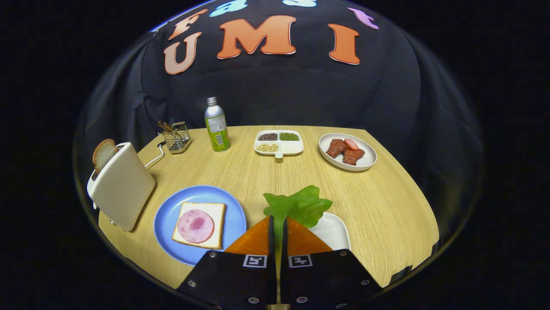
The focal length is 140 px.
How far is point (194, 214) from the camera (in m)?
0.218
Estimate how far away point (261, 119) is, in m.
0.683
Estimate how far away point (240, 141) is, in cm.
51.5
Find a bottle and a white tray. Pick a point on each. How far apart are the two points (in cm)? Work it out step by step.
Bottle: at (215, 116), depth ≈ 37.1 cm
White tray: at (291, 147), depth ≈ 44.9 cm
Difference across the image ≈ 25.1 cm
Depth difference = 44.9 - 37.1 = 7.8 cm
Total distance = √(difference across the image² + depth difference²) = √(25.1² + 7.8²) = 26.3 cm
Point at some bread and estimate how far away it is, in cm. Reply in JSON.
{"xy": [215, 209], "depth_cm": 23.8}
